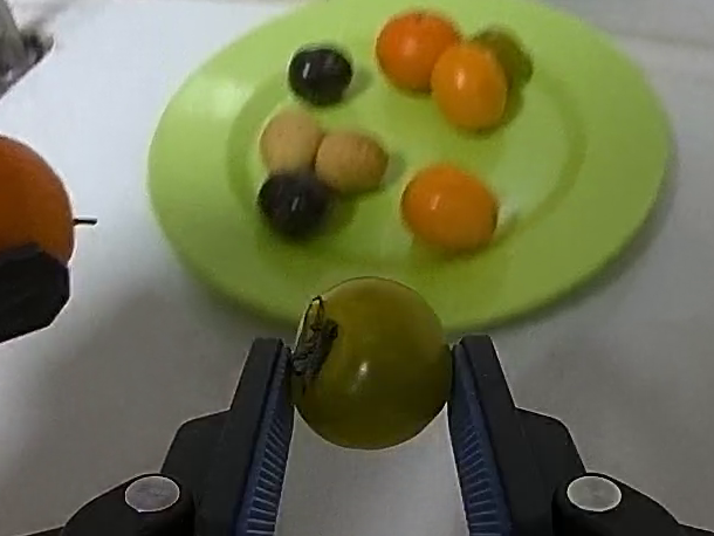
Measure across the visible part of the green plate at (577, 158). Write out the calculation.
Physical size ≈ 21.7 cm
Opposite edges: (150, 147), (667, 170)
Size in pixels = √((667 − 150)² + (170 − 147)²) = 518 px
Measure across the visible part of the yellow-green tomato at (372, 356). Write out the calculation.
Physical size ≈ 2.9 cm
Opposite edges: (360, 448), (384, 278)
Size in pixels = √((384 − 360)² + (448 − 278)²) = 172 px
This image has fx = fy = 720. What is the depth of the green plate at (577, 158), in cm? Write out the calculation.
Distance = focal length × physical size / size in pixels = 720 × 21.7 / 518 = 30.2 cm
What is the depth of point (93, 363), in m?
0.248
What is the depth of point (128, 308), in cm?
26.7
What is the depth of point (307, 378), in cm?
11.3
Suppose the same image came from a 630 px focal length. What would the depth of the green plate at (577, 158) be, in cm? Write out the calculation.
Distance = focal length × physical size / size in pixels = 630 × 21.7 / 518 = 26.4 cm
